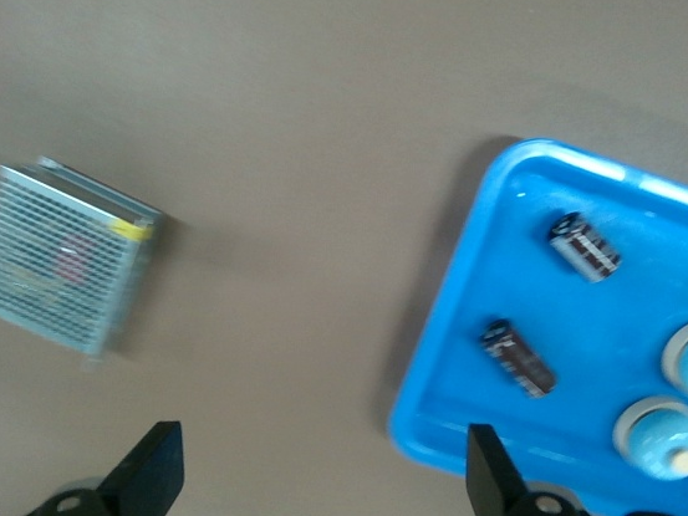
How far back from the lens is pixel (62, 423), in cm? 42.0 centimetres
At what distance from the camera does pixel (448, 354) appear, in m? 0.386 metres
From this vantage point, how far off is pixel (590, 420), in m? 0.394 metres
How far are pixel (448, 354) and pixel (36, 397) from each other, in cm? 35.2 centimetres
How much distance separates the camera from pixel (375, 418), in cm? 40.6 centimetres
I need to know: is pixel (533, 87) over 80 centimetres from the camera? no
